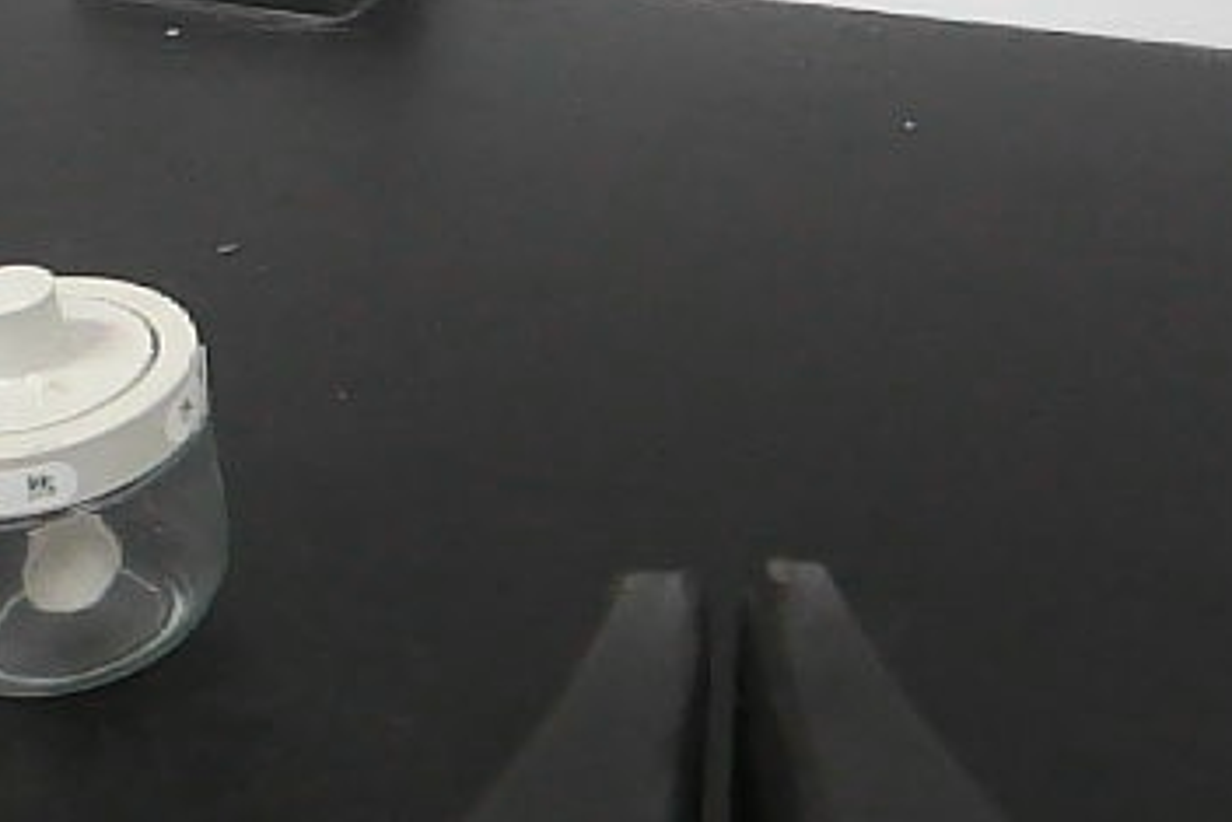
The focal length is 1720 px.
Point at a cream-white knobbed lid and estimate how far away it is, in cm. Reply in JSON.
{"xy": [40, 390], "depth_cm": 40.1}
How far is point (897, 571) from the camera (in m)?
0.48
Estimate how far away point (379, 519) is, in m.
0.49
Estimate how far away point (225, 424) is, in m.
0.53
